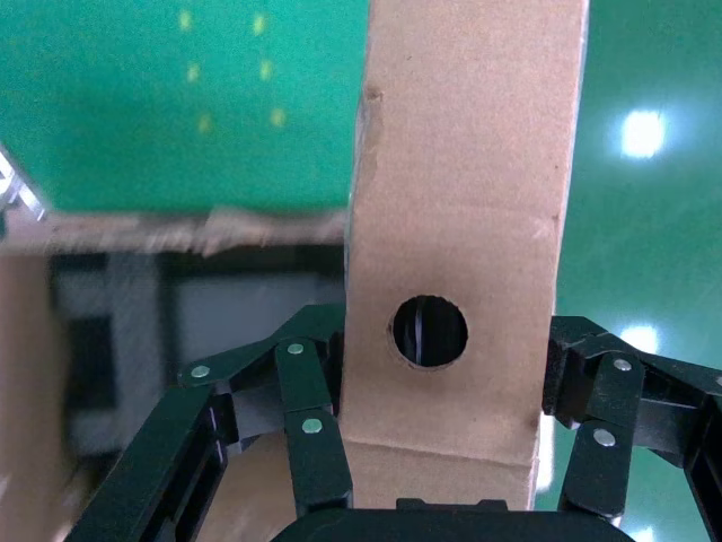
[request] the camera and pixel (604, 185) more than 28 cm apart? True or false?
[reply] true
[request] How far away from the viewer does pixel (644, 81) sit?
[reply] The distance between the lens and pixel (644, 81) is 58.6 cm.
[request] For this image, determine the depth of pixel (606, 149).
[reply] From the lens, pixel (606, 149) is about 59.2 cm away.
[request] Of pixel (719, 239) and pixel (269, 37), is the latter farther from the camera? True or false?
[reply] false
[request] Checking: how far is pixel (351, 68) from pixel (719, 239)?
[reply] Measured point to point, pixel (351, 68) and pixel (719, 239) are 52.8 cm apart.
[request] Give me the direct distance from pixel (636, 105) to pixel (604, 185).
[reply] The real-world distance between pixel (636, 105) and pixel (604, 185) is approximately 10.7 cm.
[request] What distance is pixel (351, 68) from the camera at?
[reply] In this image, the depth of pixel (351, 68) is roughly 54.5 cm.
